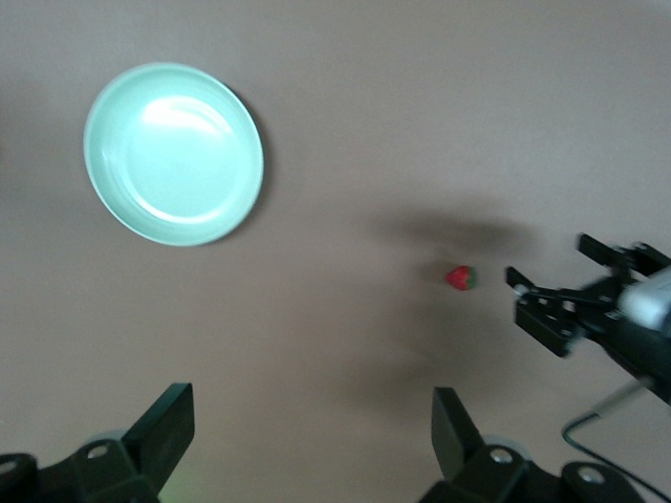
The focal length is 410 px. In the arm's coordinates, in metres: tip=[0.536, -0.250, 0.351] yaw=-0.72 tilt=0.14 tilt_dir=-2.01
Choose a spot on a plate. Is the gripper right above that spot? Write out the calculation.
Plate: pixel (173, 152)
Spot straight below the gripper: (319, 242)
Offset right in the image ≈ -0.166 m
Offset up in the image ≈ 0.114 m
Image right, in the arm's axes = (cos(yaw), sin(yaw)) = (cos(-0.72), sin(-0.72)) = (0.752, -0.659)
Image up, in the arm's axes = (-sin(yaw), cos(yaw)) = (0.659, 0.752)
Move = offset right × image right + offset up × image up = -0.166 × (0.752, -0.659) + 0.114 × (0.659, 0.752) = (-0.050, 0.195) m
Goal = tip + move = (0.536, -0.250) + (-0.050, 0.195) = (0.486, -0.055) m
Length of the move = √((-0.050)² + 0.195²) = 0.201 m
Lined up (within 0.02 m)? 0.201 ≥ 0.02, so no
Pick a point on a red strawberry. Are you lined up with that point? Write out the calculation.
Red strawberry: pixel (462, 278)
Spot straight below the gripper: (319, 242)
Offset right in the image ≈ 0.176 m
Offset up in the image ≈ -0.045 m
Image right, in the arm's axes = (cos(yaw), sin(yaw)) = (cos(-0.72), sin(-0.72)) = (0.752, -0.659)
Image up, in the arm's axes = (-sin(yaw), cos(yaw)) = (0.659, 0.752)
Move = offset right × image right + offset up × image up = 0.176 × (0.752, -0.659) + (-0.045) × (0.659, 0.752) = (0.103, -0.150) m
Goal = tip + move = (0.536, -0.250) + (0.103, -0.150) = (0.639, -0.400) m
Length of the move = √(0.103² + (-0.150)²) = 0.182 m
Lined up (within 0.02 m)? 0.182 ≥ 0.02, so no
